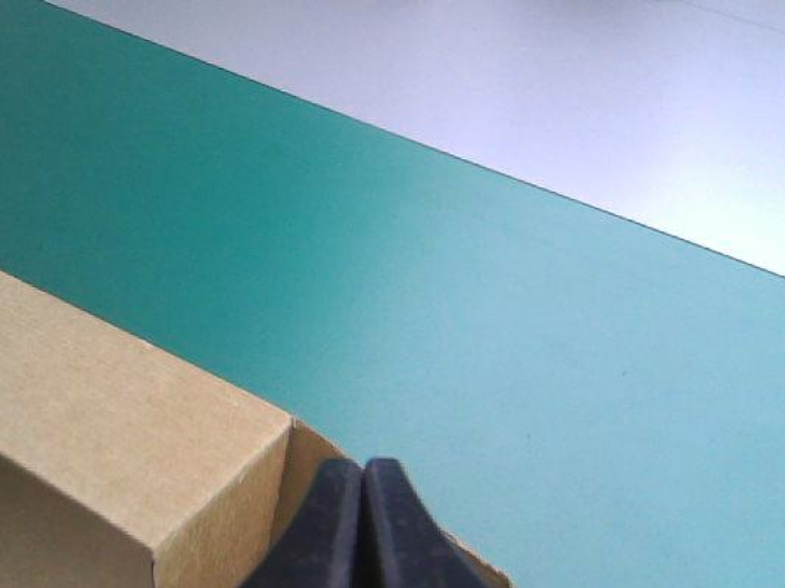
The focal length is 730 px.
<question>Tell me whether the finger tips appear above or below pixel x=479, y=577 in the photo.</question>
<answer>above</answer>
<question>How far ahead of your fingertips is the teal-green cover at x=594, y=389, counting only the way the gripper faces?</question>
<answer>0.354 m</answer>
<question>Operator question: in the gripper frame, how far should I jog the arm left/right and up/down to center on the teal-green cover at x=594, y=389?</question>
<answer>right 0.166 m; down 0.152 m</answer>
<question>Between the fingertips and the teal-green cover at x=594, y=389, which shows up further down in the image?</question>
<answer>the fingertips</answer>
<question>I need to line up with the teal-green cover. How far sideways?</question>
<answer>right 0.166 m</answer>
